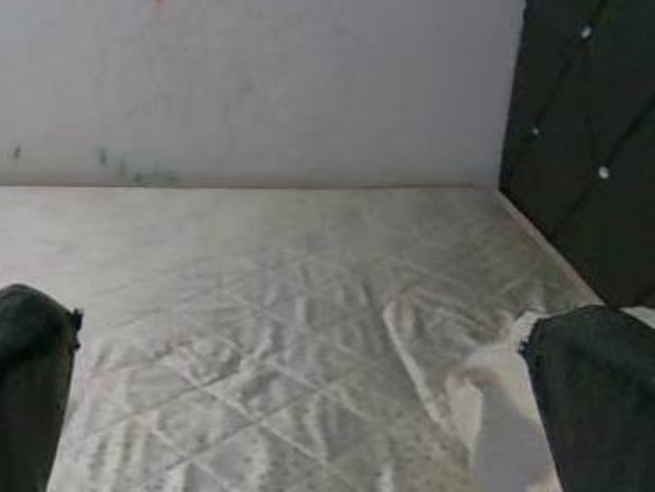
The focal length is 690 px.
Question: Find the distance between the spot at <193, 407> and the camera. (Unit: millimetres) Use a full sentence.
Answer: The depth of the spot at <193, 407> is 781 millimeters.

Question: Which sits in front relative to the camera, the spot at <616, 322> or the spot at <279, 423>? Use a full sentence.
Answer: Measured from the camera, the closer of the spot at <616, 322> and the spot at <279, 423> is the spot at <616, 322>.

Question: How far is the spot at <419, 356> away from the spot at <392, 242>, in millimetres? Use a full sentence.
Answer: The spot at <419, 356> and the spot at <392, 242> sit about 362 millimeters from each other.

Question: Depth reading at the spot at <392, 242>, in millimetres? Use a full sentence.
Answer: From the lens, the spot at <392, 242> is about 1247 millimeters away.

